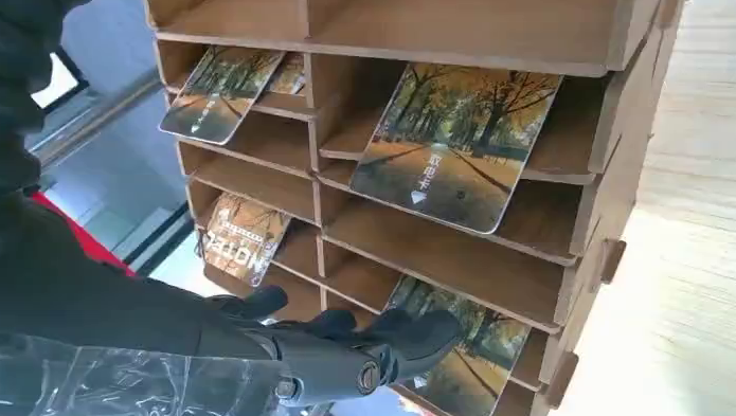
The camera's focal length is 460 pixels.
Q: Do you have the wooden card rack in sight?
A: yes
